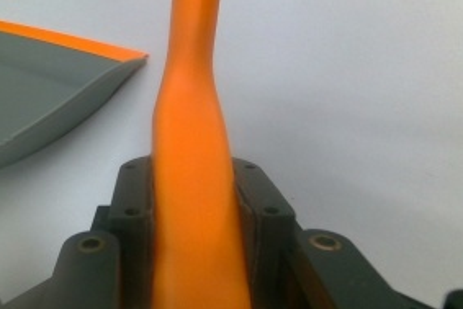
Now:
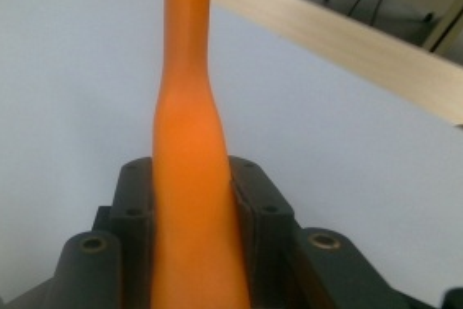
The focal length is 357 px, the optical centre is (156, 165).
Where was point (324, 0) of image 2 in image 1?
out of view
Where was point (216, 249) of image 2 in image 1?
moved
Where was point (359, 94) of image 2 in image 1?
out of view
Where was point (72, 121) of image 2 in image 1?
[309, 90]
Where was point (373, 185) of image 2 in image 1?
out of view
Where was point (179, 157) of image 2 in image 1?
moved
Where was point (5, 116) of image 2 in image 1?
[229, 111]
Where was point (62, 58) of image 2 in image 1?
[237, 32]
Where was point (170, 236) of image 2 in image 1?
moved
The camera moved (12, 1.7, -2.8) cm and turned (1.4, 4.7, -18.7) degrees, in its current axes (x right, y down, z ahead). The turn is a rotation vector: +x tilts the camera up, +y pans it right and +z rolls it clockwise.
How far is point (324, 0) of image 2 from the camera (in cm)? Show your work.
Same point in image 1: out of view, so can't triangulate
Estimated depth ≈ 153.8 cm
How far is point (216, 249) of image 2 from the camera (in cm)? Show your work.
Same point in image 1: it moved, so can't triangulate
Estimated depth ≈ 6.9 cm
